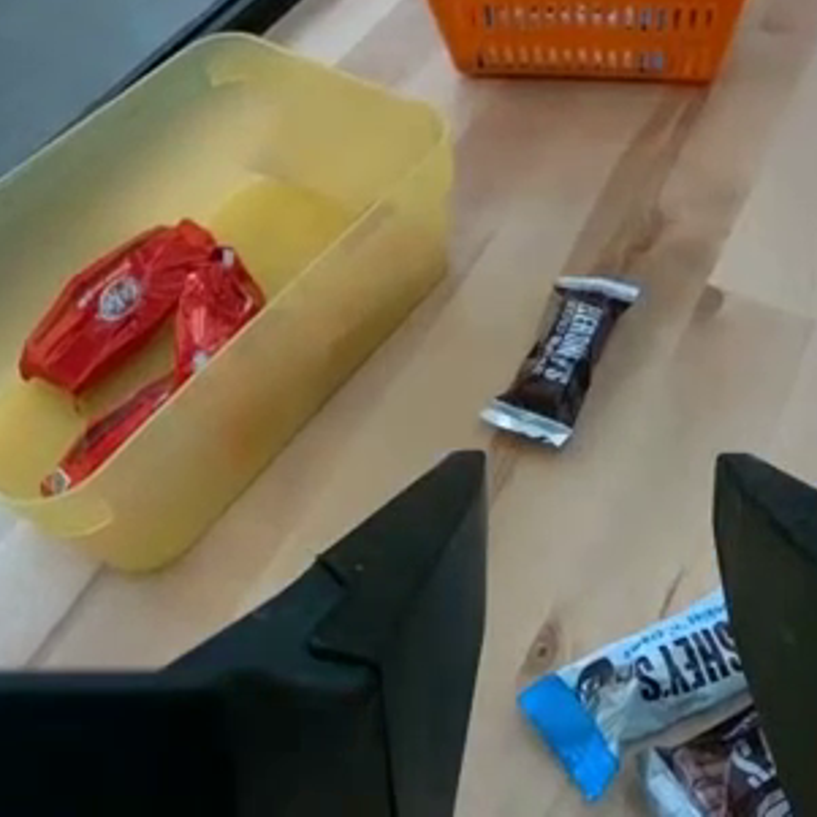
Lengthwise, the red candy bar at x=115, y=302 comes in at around 8.2 centimetres.
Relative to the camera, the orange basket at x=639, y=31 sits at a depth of 39.2 centimetres.
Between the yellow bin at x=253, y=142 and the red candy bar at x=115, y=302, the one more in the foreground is the red candy bar.
